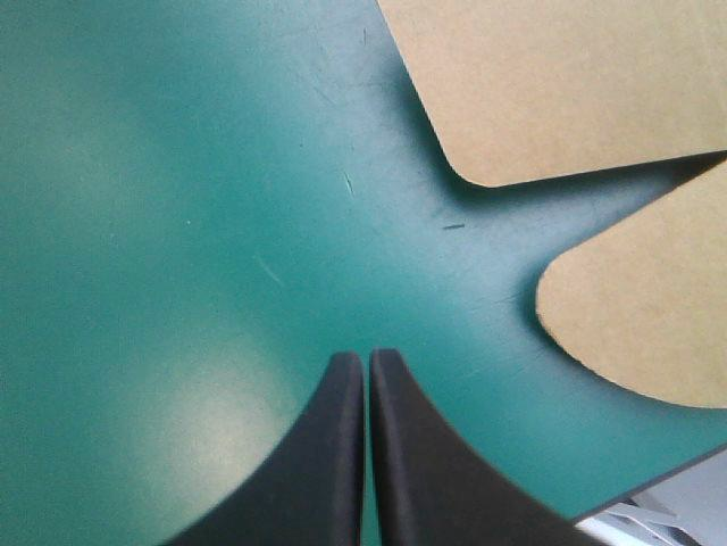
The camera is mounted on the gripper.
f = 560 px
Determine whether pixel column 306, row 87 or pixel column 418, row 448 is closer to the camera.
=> Pixel column 418, row 448
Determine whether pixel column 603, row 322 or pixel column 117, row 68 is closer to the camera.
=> Pixel column 603, row 322
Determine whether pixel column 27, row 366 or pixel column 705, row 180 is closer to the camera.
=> Pixel column 705, row 180
